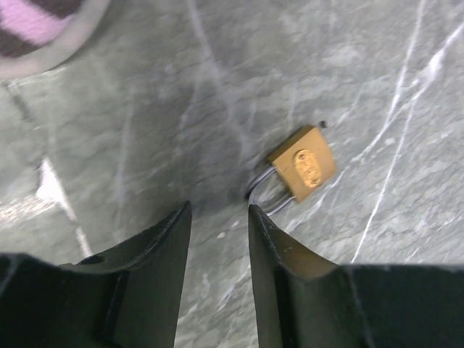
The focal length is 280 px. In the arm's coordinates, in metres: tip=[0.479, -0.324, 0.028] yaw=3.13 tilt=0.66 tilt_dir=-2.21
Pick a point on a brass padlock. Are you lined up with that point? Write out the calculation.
Brass padlock: pixel (303, 163)
Going straight down, the gripper lands at: (213, 201)
Offset right in the picture ~ 0.049 m
Offset up in the picture ~ 0.021 m
Picture right, in the arm's axes = (cos(yaw), sin(yaw)) = (cos(3.13), sin(3.13)) = (-1.000, 0.012)
Picture up, in the arm's axes = (-sin(yaw), cos(yaw)) = (-0.012, -1.000)
Move = offset right * picture right + offset up * picture up = 0.049 * (-1.000, 0.012) + 0.021 * (-0.012, -1.000) = (-0.049, -0.020) m
Target = tip + move = (0.479, -0.324) + (-0.049, -0.020) = (0.430, -0.344) m
Length of the move = sqrt((-0.049)**2 + (-0.020)**2) = 0.053 m
Lined up (within 0.02 m)? 0.053 >= 0.02, so no
